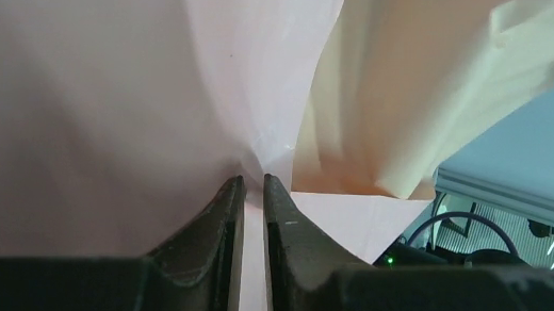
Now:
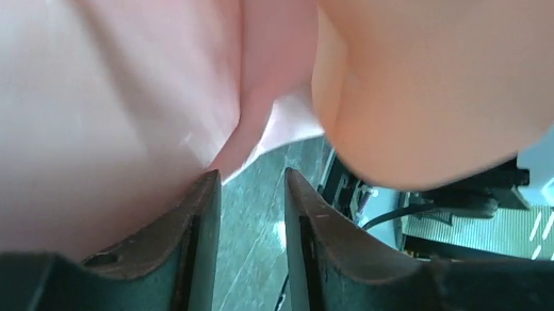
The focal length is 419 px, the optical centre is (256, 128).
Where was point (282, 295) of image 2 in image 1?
out of view
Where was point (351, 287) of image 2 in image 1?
on the gripper
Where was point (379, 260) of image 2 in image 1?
on the gripper
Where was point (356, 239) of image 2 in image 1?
on the gripper
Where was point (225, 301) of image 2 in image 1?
out of view
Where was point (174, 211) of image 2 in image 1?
on the gripper
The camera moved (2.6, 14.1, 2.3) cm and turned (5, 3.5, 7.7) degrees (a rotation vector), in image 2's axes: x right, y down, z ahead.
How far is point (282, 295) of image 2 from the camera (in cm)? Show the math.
Match in image 1: out of view, so can't triangulate
Depth ≈ 28.6 cm
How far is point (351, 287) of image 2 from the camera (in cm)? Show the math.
Match in image 1: it moves with the camera, so can't triangulate
Depth ≈ 5.2 cm
